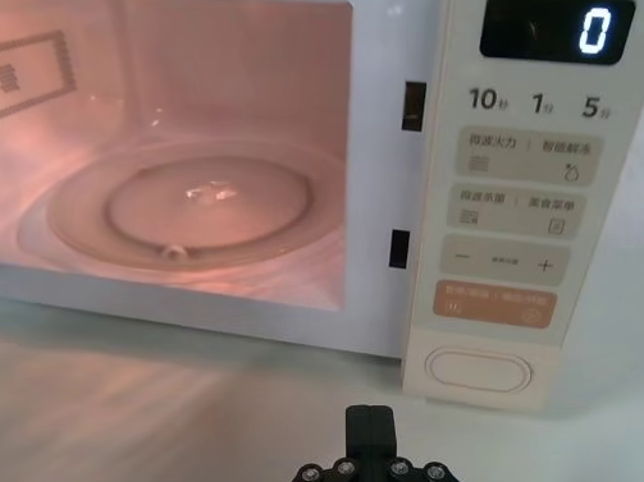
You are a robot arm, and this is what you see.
The distance of point column 362, row 0 from the button located at column 479, row 368 is about 0.221 metres.
The z-distance from the camera to the button located at column 479, row 368 is 0.309 metres.
Point column 104, row 347 is more remote from the camera than point column 196, row 481 by 0.092 metres.
Checking point column 210, row 340 against point column 419, row 170, the one with less depth is point column 419, row 170.
In camera coordinates, point column 476, row 237 has a depth of 0.264 metres.
distance from point column 419, row 170 to point column 104, row 347 is roughly 0.272 metres
